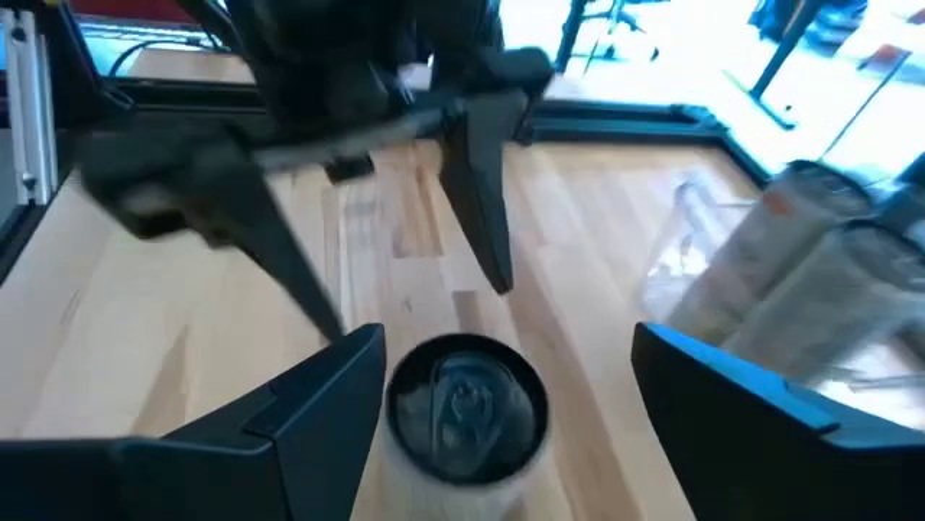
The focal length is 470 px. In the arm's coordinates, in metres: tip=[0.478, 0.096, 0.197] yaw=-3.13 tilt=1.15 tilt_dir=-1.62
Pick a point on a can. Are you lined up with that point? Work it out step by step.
Can: at (849, 295)
Going straight down, the gripper lands at: (483, 440)
Error right in the image ~ 0.199 m
Error up in the image ~ 0.098 m
Image right, in the arm's axes = (cos(yaw), sin(yaw)) = (cos(-3.13), sin(-3.13)) = (-1.000, -0.012)
Image up, in the arm's axes = (-sin(yaw), cos(yaw)) = (0.012, -1.000)
Move = error right * image right + error up * image up = 0.199 * (-1.000, -0.012) + 0.098 * (0.012, -1.000) = (-0.198, -0.100) m
New position = tip + move = (0.478, 0.096) + (-0.198, -0.100) = (0.280, -0.004) m
Distance to move = sqrt((-0.198)**2 + (-0.100)**2) = 0.222 m
Lined up (within 0.02 m)? 0.222 >= 0.02, so no
